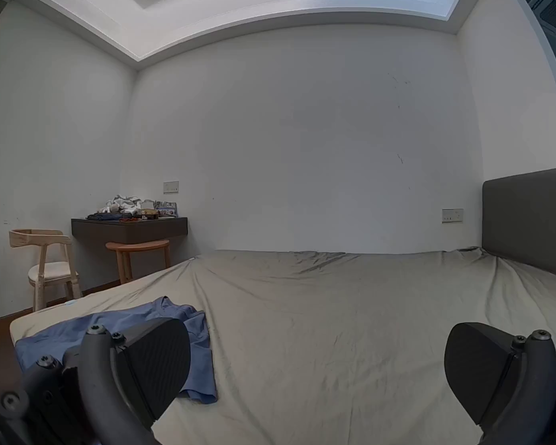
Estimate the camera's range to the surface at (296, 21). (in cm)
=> The surface at (296, 21) sits about 137.5 cm away.
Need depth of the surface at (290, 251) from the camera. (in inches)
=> Estimated at 62.0 in.
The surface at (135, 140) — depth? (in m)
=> 1.881 m, roughly.
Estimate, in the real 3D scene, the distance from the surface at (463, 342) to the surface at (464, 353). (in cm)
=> About 0.5 cm.
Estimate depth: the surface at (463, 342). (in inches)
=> 2.3 in.
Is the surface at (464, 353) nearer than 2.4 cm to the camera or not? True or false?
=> false
